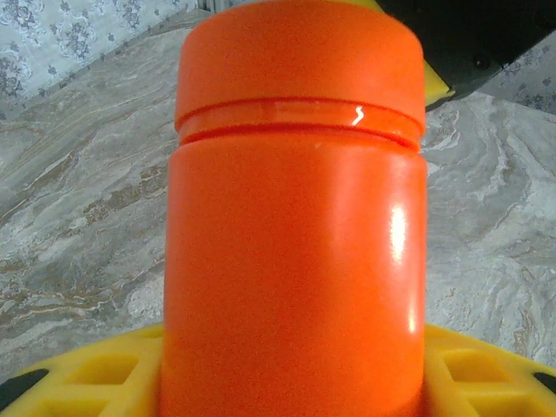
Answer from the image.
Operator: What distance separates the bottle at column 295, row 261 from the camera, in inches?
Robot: 2.0 inches
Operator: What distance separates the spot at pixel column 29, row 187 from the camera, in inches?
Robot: 14.3 inches
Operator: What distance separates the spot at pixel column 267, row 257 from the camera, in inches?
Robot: 2.0 inches
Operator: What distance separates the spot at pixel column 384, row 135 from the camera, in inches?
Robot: 2.3 inches
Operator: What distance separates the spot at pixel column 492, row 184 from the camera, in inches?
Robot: 16.6 inches
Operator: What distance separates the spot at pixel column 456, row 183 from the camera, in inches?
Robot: 16.4 inches
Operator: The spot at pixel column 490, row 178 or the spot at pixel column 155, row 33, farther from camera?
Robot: the spot at pixel column 155, row 33
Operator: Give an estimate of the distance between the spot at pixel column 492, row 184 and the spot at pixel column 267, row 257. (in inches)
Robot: 17.9 inches
